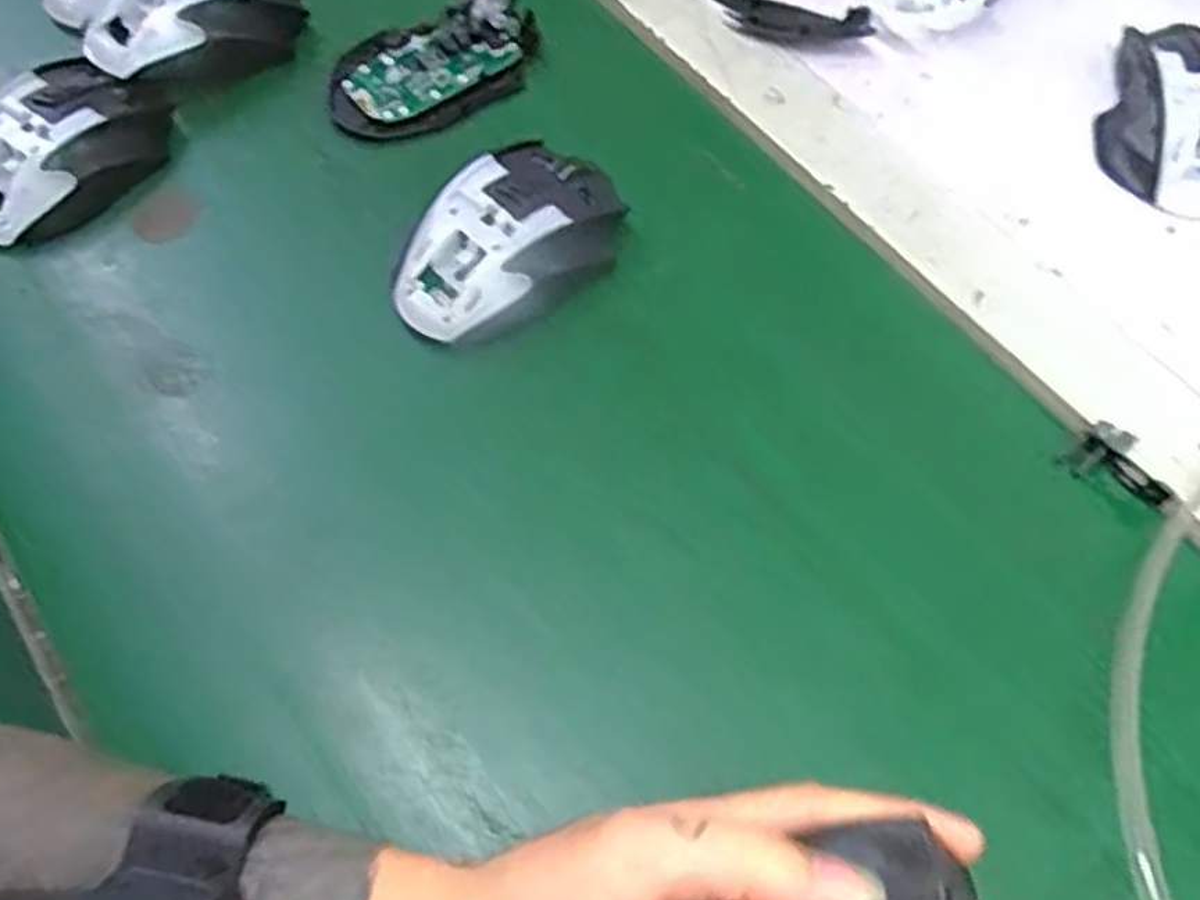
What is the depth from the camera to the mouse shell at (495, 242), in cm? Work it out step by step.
Edges: (395, 313), (605, 173)
True size across the line of sight ≈ 11.6 cm
Size in the image = √((605 - 395)² + (313 - 173)²) = 252 px
Focal length ≈ 1040 px
Distance from the camera = focal length × true size / size in the image = 1040 × 11.6 / 252 = 47.9 cm
